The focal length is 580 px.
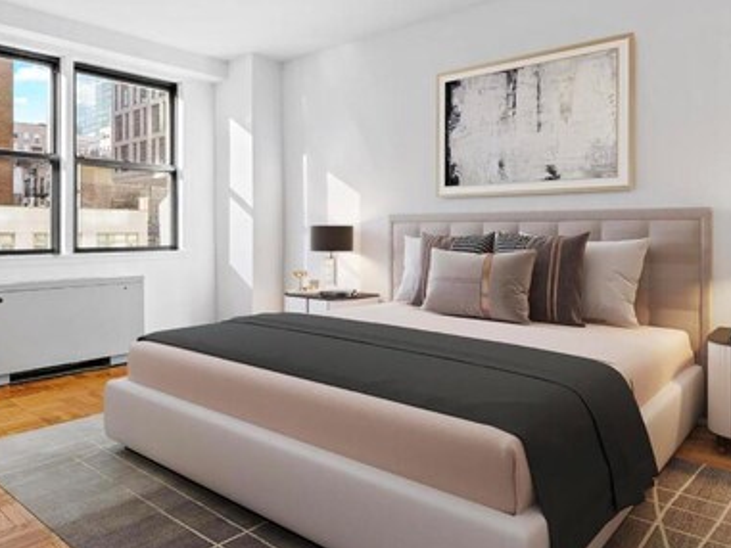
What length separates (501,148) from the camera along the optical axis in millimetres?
4122

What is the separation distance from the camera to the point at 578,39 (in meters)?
3.74

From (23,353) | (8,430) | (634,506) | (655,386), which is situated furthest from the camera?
(23,353)

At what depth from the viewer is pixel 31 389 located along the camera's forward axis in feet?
13.6

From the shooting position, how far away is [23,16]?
410 centimetres

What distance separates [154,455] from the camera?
9.01 ft

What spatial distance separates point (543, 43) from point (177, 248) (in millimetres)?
3694

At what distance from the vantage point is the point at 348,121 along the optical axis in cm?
504

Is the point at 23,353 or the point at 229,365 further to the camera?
the point at 23,353

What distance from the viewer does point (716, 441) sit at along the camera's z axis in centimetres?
314

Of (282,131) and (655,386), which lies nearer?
(655,386)

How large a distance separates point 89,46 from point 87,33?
4.1 inches

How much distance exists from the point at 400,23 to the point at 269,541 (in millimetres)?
3858

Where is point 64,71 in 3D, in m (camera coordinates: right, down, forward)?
(-2.50, -1.68, 4.62)

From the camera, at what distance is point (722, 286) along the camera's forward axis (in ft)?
11.0

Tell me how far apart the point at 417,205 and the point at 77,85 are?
3.07 m

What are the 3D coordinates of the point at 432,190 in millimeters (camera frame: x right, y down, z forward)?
(514, -661, 4524)

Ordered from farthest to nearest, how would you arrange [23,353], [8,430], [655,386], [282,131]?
1. [282,131]
2. [23,353]
3. [8,430]
4. [655,386]

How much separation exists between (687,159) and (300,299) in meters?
3.24

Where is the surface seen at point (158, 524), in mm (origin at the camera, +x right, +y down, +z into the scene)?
(-806, 961, 2283)

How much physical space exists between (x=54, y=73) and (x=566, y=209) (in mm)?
4175

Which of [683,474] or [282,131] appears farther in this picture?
[282,131]

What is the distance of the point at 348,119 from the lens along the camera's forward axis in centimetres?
503
